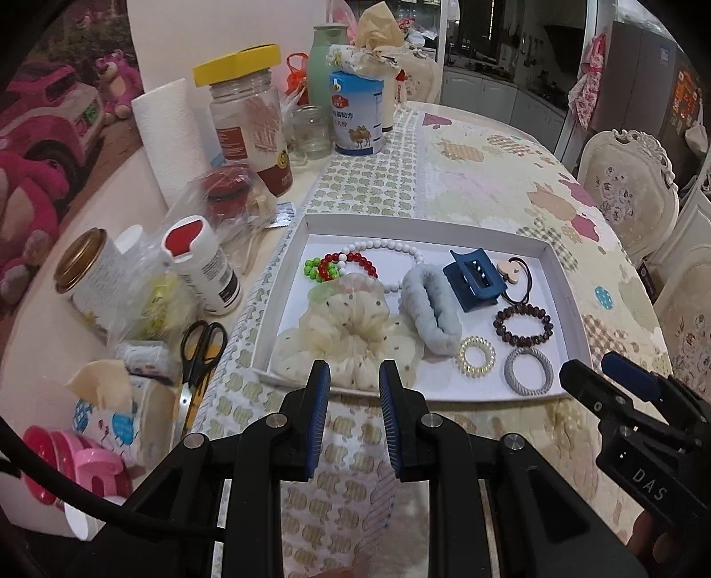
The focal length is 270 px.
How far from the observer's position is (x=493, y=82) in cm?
205.1

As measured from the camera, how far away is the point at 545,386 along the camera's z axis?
21.9 cm

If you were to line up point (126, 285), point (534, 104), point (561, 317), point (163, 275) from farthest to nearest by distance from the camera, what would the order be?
point (534, 104), point (561, 317), point (163, 275), point (126, 285)

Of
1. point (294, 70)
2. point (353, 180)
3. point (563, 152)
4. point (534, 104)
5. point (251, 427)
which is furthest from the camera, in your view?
point (534, 104)

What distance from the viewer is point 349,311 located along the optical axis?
0.786 ft

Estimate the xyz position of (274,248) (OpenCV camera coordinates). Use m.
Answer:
(-0.109, -0.068, 0.350)

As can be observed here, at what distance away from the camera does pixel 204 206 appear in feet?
0.99

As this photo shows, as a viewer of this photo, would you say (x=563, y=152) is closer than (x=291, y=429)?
No

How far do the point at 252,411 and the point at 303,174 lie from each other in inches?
15.94

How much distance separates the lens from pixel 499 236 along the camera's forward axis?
315 millimetres

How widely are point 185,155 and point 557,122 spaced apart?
267.3 cm

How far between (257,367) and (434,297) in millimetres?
168

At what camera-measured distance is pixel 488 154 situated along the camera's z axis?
0.52 meters

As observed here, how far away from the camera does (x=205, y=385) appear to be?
0.779 ft

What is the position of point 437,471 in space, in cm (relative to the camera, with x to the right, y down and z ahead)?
(2.2, 4.6, 6.0)

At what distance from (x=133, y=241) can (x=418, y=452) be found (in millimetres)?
350

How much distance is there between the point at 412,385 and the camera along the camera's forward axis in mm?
222

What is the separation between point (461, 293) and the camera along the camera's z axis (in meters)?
0.28

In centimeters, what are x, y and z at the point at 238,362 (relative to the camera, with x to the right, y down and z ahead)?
(-11.6, 6.3, 24.8)

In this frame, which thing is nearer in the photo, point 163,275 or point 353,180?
point 163,275

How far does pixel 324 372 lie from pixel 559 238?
0.44m

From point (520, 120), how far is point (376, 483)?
3.41 metres

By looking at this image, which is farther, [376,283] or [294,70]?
[294,70]
